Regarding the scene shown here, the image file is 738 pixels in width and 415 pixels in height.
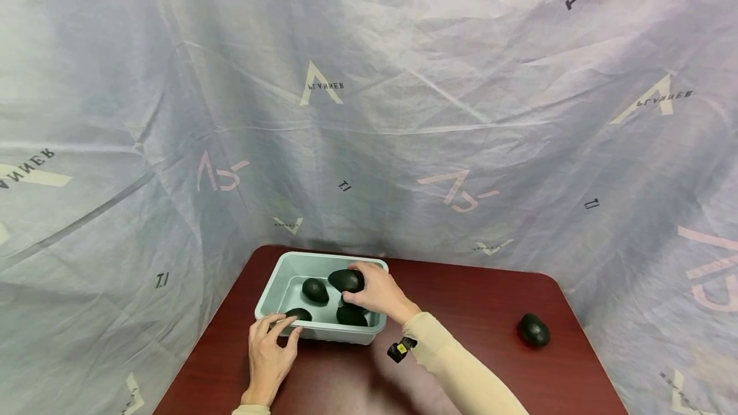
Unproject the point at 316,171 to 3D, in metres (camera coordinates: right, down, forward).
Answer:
(-0.130, -0.102, 0.692)

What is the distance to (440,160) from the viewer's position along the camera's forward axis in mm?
591

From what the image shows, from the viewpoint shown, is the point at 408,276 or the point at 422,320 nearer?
the point at 422,320

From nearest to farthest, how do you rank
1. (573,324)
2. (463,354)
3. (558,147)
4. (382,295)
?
(463,354), (382,295), (558,147), (573,324)

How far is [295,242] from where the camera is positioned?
0.93 m

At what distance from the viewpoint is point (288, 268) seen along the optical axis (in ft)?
2.45

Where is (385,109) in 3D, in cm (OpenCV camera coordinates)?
(3.4, -20.7, 52.1)

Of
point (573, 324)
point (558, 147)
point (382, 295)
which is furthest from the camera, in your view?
point (573, 324)

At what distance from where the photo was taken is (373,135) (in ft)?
1.86

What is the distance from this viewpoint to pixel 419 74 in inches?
18.24

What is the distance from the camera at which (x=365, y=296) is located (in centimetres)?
50.9

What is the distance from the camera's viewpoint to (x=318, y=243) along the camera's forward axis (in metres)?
0.92

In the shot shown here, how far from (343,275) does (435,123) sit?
397 millimetres

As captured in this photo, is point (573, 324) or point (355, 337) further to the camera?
point (573, 324)

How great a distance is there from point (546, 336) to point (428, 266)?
404 millimetres

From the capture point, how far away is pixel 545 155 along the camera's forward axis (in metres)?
0.58

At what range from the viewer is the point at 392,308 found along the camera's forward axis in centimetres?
48.2

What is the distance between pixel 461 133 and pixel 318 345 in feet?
2.12

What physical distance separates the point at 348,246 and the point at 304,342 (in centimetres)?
33.0

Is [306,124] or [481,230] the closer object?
[306,124]

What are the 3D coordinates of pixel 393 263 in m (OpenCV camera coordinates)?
(0.095, 0.233, 1.012)

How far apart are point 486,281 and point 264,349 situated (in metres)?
0.74

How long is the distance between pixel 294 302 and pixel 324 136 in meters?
0.51
